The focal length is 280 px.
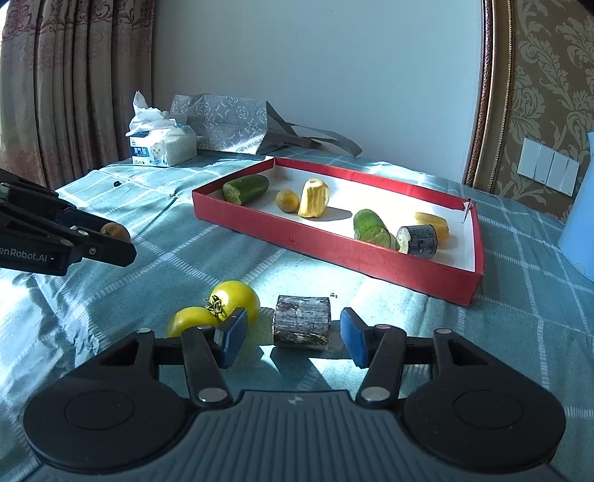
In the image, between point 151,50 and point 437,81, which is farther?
point 151,50

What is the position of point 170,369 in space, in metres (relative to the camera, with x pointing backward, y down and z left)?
(-0.140, 0.071, 0.072)

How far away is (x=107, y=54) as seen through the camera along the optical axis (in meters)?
0.675

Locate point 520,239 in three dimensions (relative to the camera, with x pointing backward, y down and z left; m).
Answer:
(-0.314, -0.011, -0.338)

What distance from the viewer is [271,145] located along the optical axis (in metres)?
0.567

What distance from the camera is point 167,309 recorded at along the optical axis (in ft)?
0.644

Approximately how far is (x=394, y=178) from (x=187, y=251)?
1.289ft

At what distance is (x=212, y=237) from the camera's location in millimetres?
287

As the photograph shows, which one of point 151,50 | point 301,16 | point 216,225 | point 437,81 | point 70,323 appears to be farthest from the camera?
point 151,50

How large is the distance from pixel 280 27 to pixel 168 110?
637mm

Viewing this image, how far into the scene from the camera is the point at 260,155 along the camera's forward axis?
543 millimetres

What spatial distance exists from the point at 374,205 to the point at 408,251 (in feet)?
0.417

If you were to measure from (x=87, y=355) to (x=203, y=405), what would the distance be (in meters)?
0.162

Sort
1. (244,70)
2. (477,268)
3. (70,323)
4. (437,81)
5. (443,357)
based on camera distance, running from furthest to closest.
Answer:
(244,70), (437,81), (477,268), (70,323), (443,357)

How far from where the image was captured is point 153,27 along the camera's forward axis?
0.841 metres

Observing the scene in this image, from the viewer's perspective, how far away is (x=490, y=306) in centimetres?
20.4

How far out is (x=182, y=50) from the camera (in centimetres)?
84.9

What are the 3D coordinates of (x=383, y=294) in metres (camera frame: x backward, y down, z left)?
(-0.220, 0.040, -0.073)

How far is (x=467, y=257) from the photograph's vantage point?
0.259 m

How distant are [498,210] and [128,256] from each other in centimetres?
55.4

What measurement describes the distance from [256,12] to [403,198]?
0.810 metres

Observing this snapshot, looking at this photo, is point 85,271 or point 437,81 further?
point 437,81

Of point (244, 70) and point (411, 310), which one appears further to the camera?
point (244, 70)
